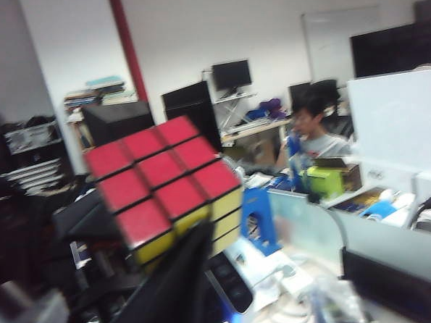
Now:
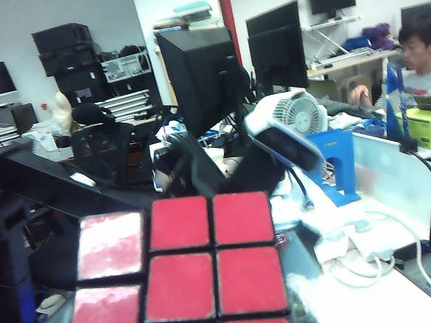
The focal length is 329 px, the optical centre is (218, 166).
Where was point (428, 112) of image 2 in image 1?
[323, 170]
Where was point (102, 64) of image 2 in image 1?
[5, 135]
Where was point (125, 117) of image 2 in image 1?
[33, 189]
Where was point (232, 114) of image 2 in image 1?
hidden
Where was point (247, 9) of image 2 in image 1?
[158, 84]
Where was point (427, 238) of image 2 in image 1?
[341, 274]
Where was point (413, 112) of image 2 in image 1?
[311, 171]
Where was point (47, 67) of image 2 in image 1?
out of view
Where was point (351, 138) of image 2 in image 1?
[267, 195]
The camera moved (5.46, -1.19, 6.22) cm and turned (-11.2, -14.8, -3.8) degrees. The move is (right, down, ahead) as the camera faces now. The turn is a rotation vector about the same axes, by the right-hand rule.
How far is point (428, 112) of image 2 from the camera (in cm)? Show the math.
In image 1: (323, 170)
Lens distortion: small
Without the rotation = (323, 170) rotated by (11.2, 14.8, 3.8) degrees = (432, 112)
Shift in x = 432 - 428 = 4 px, too small to triangulate
Depth by eye ~ 96.7 cm
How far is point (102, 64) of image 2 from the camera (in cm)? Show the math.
In image 1: (5, 135)
Lens distortion: small
Without the rotation = (5, 135) rotated by (11.2, 14.8, 3.8) degrees = (109, 65)
Shift in x = 109 - 102 = 7 px, too small to triangulate
Depth by eye ~ 327.5 cm
